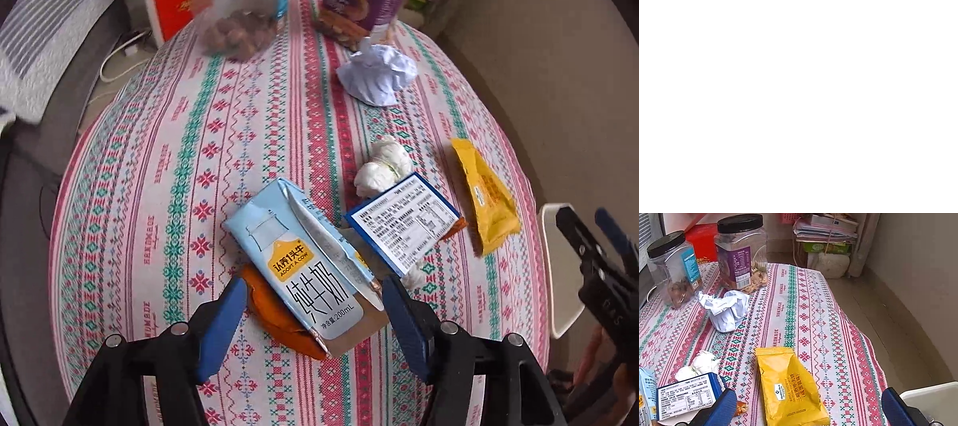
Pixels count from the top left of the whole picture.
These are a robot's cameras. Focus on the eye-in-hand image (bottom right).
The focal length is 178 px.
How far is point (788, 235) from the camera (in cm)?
107.5
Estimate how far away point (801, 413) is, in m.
0.205
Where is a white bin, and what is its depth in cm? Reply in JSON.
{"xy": [952, 403], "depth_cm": 28.7}
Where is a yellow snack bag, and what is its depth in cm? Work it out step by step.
Pixel: (790, 388)
Edge pixels: (762, 396), (814, 381)
Size in pixels = √((814 - 762)² + (396 - 381)²) = 54 px
Real size ≈ 7.1 cm
Distance from the camera = focal length · real size / size in pixels = 178 · 7.1 / 54 = 23.4 cm
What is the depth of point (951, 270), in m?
0.464
